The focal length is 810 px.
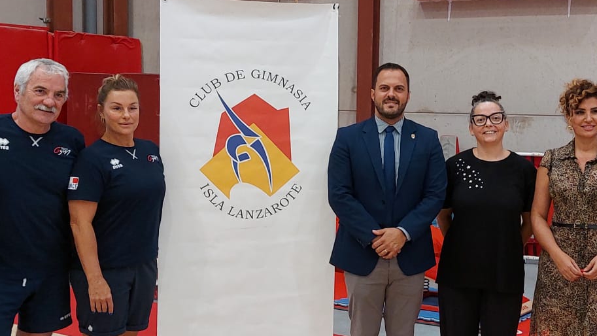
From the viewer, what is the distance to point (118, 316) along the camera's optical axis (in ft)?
10.1

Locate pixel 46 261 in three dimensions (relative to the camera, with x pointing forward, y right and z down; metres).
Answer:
(3.01, -0.89, 0.33)

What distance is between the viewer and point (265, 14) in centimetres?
346

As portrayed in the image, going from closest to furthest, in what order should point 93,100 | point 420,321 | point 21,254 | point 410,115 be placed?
point 21,254 < point 420,321 < point 93,100 < point 410,115

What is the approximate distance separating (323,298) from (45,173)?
49.3 inches

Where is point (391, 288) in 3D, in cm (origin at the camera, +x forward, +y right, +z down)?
(331, 38, 50)

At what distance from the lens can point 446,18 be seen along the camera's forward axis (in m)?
7.95

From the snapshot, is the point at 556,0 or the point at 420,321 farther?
the point at 556,0

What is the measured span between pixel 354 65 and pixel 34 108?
580cm

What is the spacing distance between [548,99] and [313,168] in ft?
15.3

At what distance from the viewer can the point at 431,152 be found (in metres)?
3.28

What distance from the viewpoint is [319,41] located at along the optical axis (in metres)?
3.50

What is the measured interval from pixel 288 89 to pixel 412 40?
4.95 metres

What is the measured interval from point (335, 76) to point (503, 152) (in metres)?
0.81

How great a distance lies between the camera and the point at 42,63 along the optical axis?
2.96 metres

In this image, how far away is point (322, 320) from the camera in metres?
3.52

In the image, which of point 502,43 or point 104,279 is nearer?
point 104,279

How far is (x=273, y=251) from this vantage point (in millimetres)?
3472

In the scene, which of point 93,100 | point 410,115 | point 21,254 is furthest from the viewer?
point 410,115

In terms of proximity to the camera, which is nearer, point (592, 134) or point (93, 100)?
point (592, 134)

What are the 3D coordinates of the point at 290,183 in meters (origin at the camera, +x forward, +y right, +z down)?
(3.46, -0.03, 0.07)

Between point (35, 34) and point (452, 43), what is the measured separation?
3785mm

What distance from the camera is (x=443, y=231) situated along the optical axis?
135 inches
